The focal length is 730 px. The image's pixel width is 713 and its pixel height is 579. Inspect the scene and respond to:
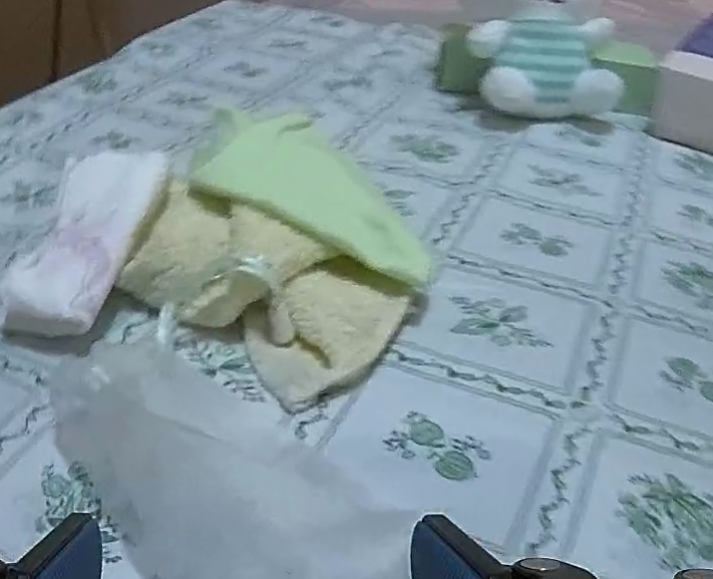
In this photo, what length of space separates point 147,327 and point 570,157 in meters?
0.325

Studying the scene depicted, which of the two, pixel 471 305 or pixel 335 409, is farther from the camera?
pixel 471 305

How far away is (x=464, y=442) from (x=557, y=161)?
28.3 centimetres

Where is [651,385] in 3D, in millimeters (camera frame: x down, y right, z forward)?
(40, 134, 316)

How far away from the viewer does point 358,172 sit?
1.225 ft

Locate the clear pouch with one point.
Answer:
[250, 537]

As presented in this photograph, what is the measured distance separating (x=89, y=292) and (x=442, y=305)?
165mm

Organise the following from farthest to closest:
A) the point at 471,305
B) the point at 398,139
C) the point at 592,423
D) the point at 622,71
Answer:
the point at 622,71 > the point at 398,139 > the point at 471,305 > the point at 592,423

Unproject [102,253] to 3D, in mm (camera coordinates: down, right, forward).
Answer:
(-18, -116, 329)

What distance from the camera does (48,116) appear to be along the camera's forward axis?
0.543 m

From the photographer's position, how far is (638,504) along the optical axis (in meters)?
0.260

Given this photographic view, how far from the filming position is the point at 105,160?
1.252ft

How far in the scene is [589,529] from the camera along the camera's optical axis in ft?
0.824

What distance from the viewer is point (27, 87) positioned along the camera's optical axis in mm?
1557

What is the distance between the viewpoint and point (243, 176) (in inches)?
13.50

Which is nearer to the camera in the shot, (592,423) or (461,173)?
(592,423)

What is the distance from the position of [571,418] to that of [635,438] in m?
0.029

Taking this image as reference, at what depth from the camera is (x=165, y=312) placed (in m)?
0.340
